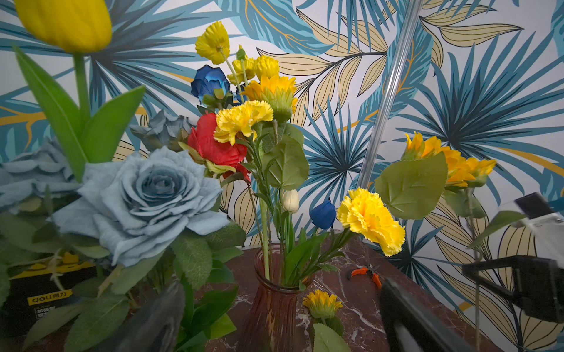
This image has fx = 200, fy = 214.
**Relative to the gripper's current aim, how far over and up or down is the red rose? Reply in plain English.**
Pointing the fingers straight at the red rose calls for a shift of 6.6 centimetres to the left and 0.3 centimetres up.

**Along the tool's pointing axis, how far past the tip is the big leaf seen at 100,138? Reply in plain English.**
Depth-wise, along the approach, the big leaf seen at 100,138 lies in front of the fingers by 7.0 centimetres.

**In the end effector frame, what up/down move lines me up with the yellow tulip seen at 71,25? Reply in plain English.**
On the wrist cam picture, the yellow tulip seen at 71,25 is away from where the fingers aim, vertically, by 10.6 centimetres up.

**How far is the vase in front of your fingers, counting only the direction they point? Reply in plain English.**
Projected onto the approach axis, the distance from the fingertips to the vase comes to 10.9 centimetres.

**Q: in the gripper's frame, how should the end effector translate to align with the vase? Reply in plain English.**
Before approaching the vase, the arm must first move 2.2 centimetres to the left and 25.9 centimetres down.

